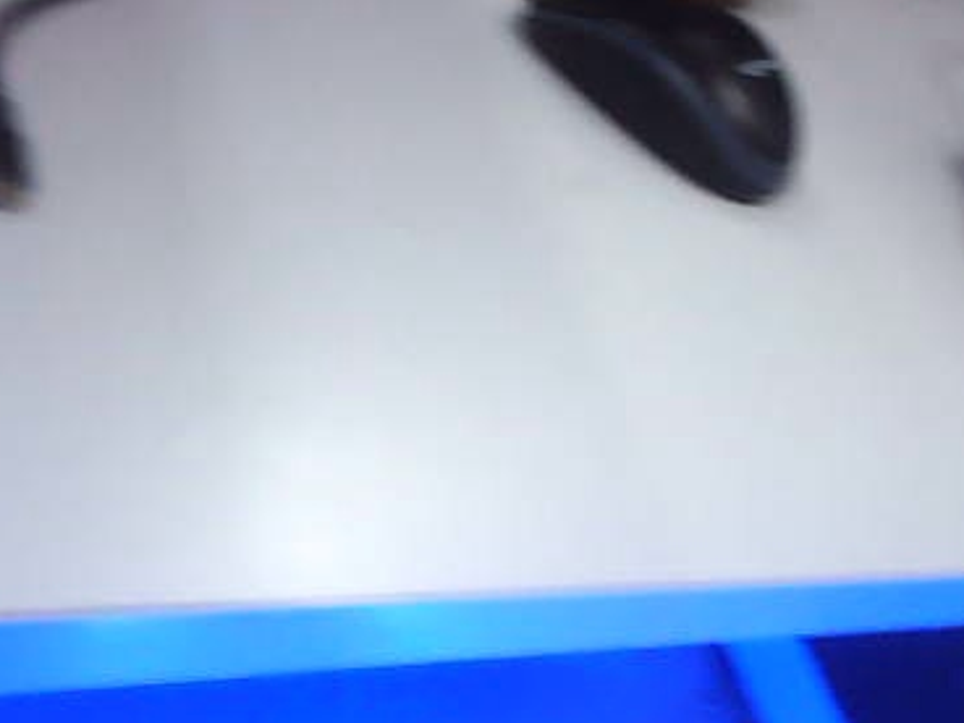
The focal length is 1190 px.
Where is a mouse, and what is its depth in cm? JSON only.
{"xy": [677, 72], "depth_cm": 37.8}
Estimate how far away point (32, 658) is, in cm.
20.9
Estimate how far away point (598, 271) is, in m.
0.338
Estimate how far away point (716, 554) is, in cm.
28.2
